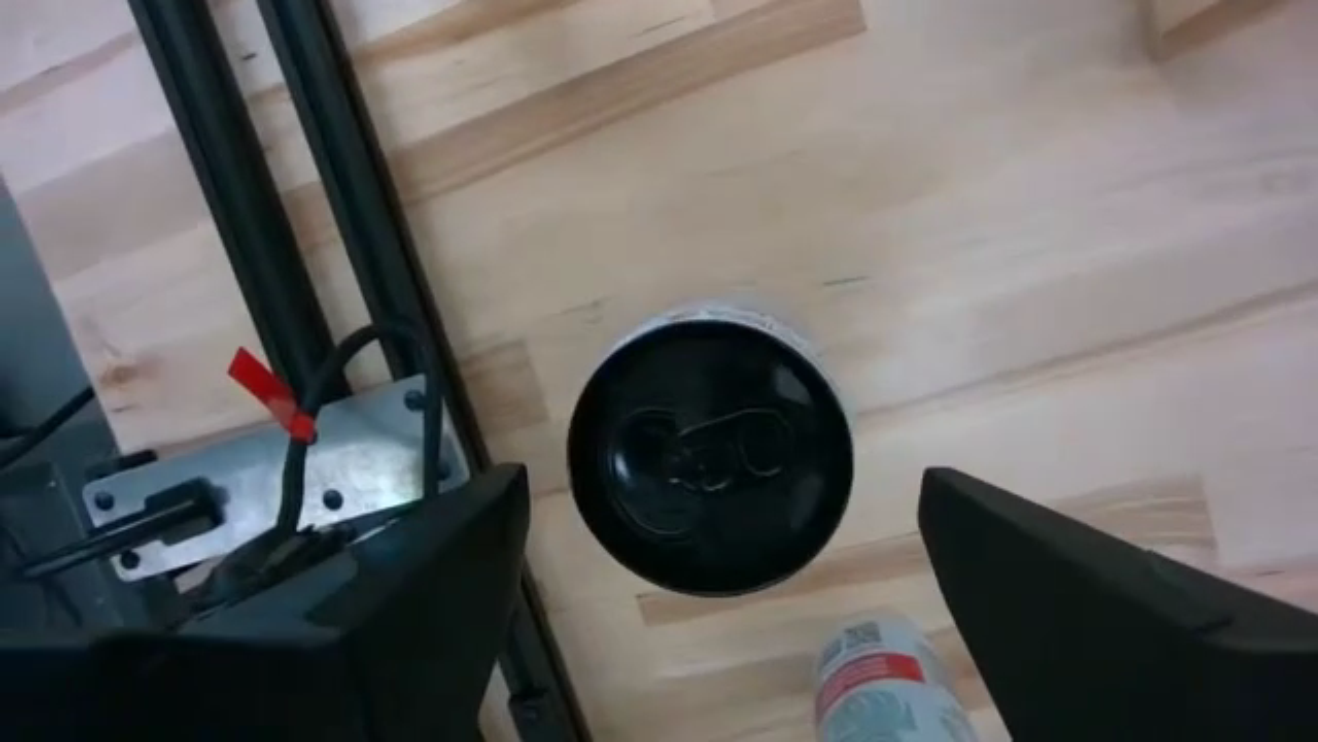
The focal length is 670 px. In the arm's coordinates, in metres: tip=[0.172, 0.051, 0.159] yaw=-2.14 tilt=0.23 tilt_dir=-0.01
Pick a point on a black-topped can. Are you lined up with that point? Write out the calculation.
Black-topped can: pixel (711, 464)
Spot straight below the gripper: (730, 464)
Offset right in the picture ~ -0.004 m
Offset up in the picture ~ 0.000 m
Picture right, in the arm's axes = (cos(yaw), sin(yaw)) = (cos(-2.14), sin(-2.14)) = (-0.539, -0.842)
Picture up, in the arm's axes = (-sin(yaw), cos(yaw)) = (0.842, -0.539)
Move = offset right * picture right + offset up * picture up = -0.004 * (-0.539, -0.842) + 0.000 * (0.842, -0.539) = (0.002, 0.003) m
Goal = tip + move = (0.172, 0.051) + (0.002, 0.003) = (0.174, 0.054) m
Length of the move = sqrt(0.002**2 + 0.003**2) = 0.004 m
Lined up (within 0.02 m)? 0.004 < 0.02, so yes
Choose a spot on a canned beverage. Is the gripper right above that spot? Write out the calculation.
Canned beverage: pixel (886, 701)
Spot straight below the gripper: (730, 464)
Offset right in the picture ~ 0.052 m
Offset up in the picture ~ -0.111 m
Picture right, in the arm's axes = (cos(yaw), sin(yaw)) = (cos(-2.14), sin(-2.14)) = (-0.539, -0.842)
Picture up, in the arm's axes = (-sin(yaw), cos(yaw)) = (0.842, -0.539)
Move = offset right * picture right + offset up * picture up = 0.052 * (-0.539, -0.842) + (-0.111) * (0.842, -0.539) = (-0.121, 0.016) m
Goal = tip + move = (0.172, 0.051) + (-0.121, 0.016) = (0.051, 0.067) m
Length of the move = sqrt((-0.121)**2 + 0.016**2) = 0.122 m
Lined up (within 0.02 m)? 0.122 >= 0.02, so no
